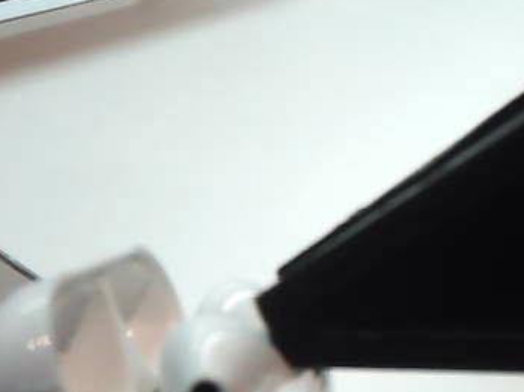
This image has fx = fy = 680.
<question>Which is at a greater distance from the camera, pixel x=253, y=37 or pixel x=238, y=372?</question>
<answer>Pixel x=253, y=37.</answer>
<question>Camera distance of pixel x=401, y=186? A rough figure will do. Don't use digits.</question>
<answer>Eight centimetres.</answer>
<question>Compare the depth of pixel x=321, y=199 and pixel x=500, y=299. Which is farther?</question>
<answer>Pixel x=321, y=199.</answer>
